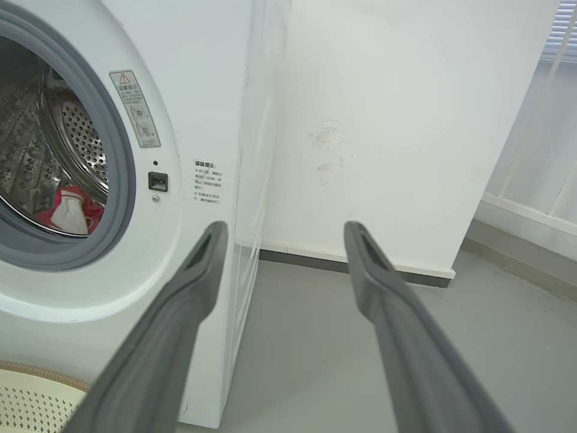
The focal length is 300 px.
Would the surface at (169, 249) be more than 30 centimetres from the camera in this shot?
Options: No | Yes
Yes
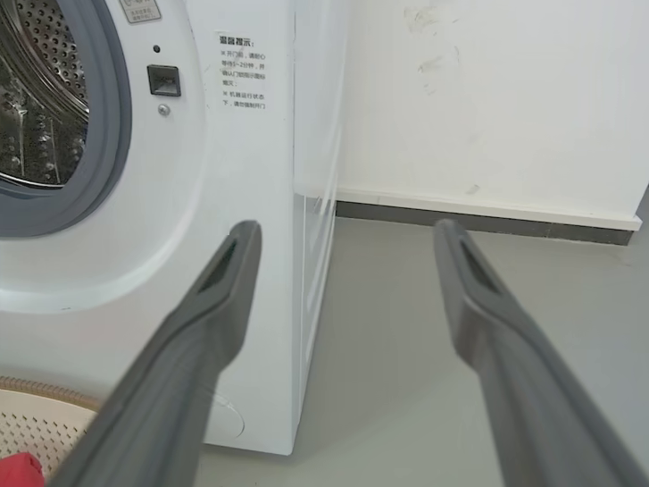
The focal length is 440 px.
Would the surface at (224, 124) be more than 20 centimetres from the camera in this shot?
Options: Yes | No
Yes
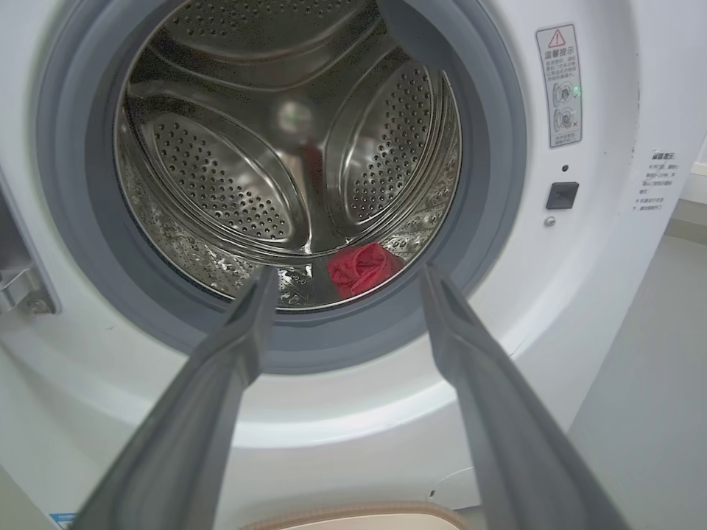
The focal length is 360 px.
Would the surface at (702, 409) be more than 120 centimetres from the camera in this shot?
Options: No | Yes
No
